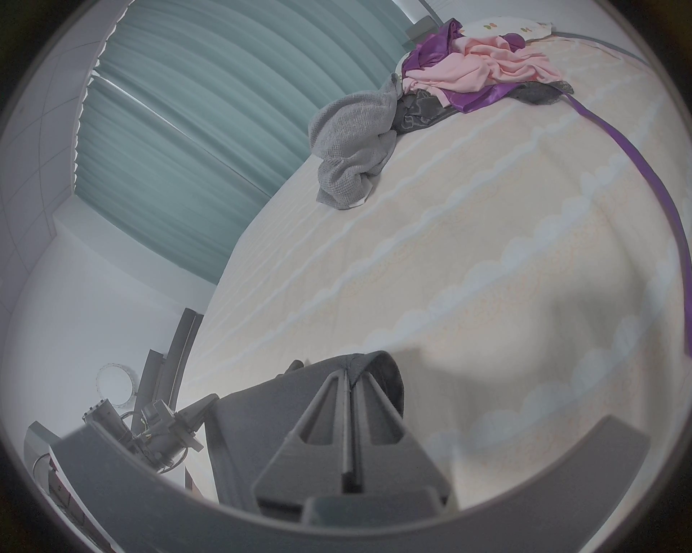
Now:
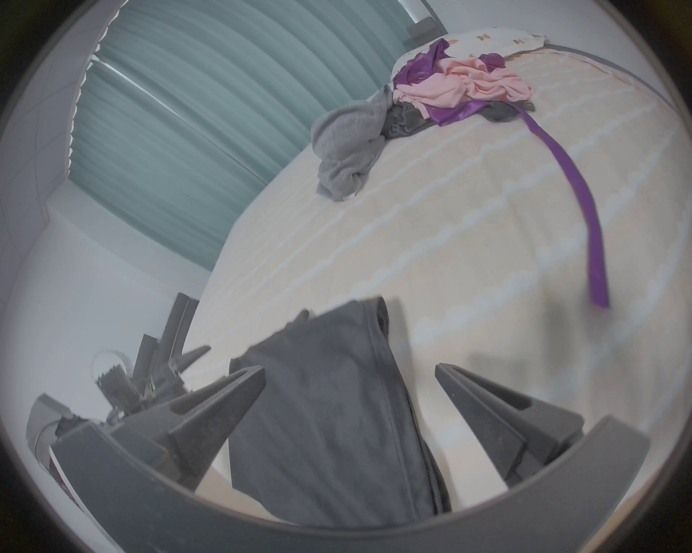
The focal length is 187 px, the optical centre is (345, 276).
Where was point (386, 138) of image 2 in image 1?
[399, 133]
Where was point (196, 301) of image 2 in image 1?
[201, 319]
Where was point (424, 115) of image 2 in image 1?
[443, 103]
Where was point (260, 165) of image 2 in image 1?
[264, 178]
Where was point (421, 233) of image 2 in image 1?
[473, 252]
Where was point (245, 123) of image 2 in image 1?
[247, 135]
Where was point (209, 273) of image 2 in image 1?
[213, 290]
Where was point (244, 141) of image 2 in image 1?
[247, 154]
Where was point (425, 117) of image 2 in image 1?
[444, 104]
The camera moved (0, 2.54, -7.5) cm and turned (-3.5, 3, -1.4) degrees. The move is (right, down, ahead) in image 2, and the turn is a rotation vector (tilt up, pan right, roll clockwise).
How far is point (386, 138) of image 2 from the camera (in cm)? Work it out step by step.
Same point in image 1: (399, 133)
Lens distortion: too large to triangulate
Estimated depth ≈ 34.7 cm
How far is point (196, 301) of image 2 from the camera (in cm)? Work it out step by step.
Same point in image 1: (201, 319)
Lens distortion: too large to triangulate
Estimated depth ≈ 197.4 cm
